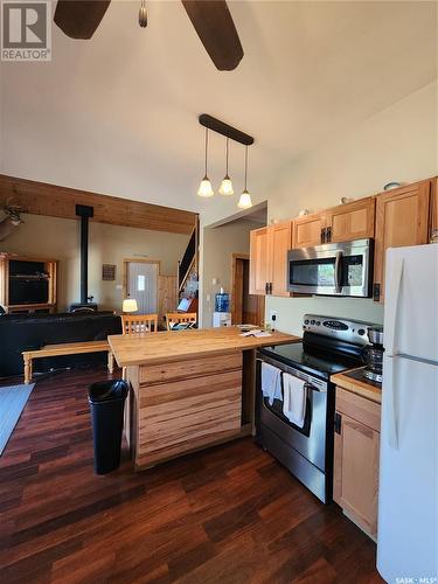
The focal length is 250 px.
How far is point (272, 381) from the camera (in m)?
2.029
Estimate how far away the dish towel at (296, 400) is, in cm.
178.8
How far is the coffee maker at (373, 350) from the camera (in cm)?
153.7
